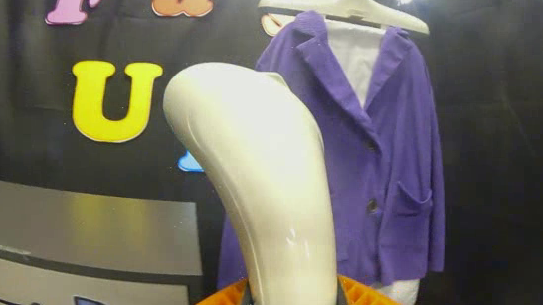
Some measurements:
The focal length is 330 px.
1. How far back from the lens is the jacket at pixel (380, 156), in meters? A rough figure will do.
0.55 m
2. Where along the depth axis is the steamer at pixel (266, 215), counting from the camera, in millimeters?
123 mm
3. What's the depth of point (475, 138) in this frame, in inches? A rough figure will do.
35 in
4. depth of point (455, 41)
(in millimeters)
988 mm
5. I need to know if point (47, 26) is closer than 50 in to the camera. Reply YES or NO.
YES
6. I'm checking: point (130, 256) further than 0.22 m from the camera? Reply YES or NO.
YES
